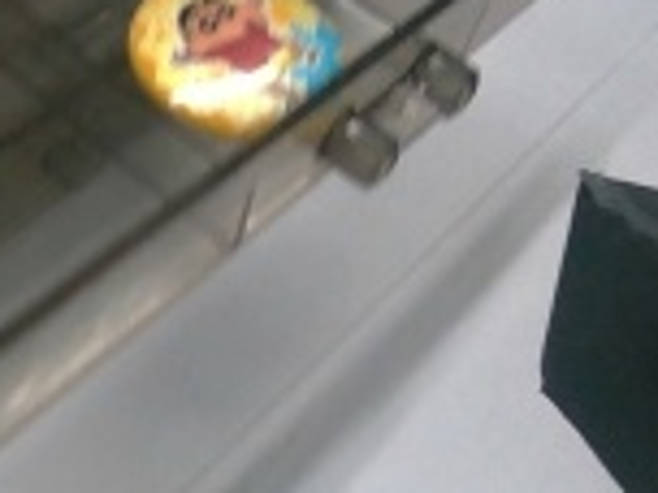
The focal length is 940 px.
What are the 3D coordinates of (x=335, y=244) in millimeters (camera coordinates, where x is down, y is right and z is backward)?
(0, 1, -261)

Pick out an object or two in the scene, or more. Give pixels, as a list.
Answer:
- small clear latch (391, 114)

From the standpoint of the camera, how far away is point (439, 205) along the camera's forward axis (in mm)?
277

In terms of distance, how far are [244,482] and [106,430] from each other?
34 millimetres

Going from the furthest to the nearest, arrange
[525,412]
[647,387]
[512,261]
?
[512,261] > [525,412] > [647,387]

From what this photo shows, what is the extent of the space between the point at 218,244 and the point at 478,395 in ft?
0.354

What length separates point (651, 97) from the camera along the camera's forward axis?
32.4 cm

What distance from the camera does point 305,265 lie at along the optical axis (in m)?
0.254

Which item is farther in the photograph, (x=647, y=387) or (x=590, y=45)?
(x=590, y=45)

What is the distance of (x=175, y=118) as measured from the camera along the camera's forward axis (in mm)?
176

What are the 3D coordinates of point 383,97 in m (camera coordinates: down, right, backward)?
(-0.026, 0.008, -0.171)

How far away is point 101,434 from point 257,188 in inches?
3.55

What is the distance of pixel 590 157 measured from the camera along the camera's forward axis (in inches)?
11.82

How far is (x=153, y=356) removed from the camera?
0.746 ft

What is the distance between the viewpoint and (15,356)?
4.58 inches

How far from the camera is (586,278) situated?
0.342 feet

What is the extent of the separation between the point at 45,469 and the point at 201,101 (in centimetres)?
9.1

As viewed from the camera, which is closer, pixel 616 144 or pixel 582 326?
pixel 582 326
